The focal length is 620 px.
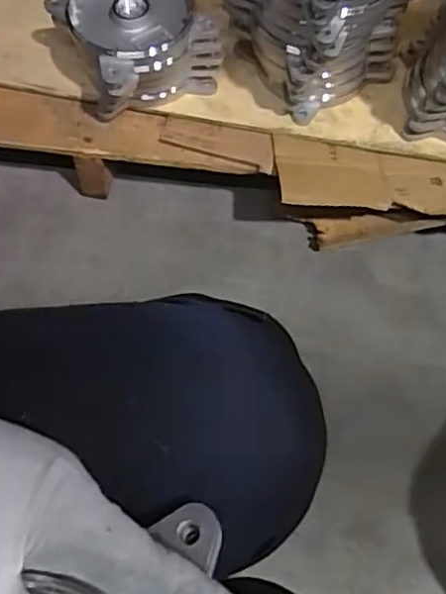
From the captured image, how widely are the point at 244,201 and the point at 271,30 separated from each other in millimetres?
215

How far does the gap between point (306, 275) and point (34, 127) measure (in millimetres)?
362

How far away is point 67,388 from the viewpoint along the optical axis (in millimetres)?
286

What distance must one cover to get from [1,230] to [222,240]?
10.83 inches

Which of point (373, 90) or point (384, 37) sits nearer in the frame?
point (384, 37)

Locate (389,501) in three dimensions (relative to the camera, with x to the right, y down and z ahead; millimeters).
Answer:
(169, 207, 653)

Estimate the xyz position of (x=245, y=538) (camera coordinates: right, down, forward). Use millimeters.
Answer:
(11, 122, 327)

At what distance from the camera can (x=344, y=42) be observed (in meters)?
0.60

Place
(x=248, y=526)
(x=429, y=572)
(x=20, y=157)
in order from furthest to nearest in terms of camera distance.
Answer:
(x=20, y=157), (x=429, y=572), (x=248, y=526)

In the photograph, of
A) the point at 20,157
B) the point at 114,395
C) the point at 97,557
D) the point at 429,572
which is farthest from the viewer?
the point at 20,157

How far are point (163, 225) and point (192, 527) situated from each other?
0.54 meters

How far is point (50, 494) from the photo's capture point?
0.689ft

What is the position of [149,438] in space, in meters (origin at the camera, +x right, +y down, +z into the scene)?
(-0.034, 0.064, 0.289)

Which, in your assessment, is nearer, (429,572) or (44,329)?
(44,329)

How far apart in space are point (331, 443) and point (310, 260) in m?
0.21

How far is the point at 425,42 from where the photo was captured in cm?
69.9

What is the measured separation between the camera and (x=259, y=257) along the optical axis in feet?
2.47

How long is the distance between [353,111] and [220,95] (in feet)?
0.51

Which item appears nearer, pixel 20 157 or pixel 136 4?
pixel 136 4

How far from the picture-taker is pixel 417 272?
2.455 ft

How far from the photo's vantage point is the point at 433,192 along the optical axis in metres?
0.69

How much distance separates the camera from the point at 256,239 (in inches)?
29.92

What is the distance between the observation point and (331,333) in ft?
2.36
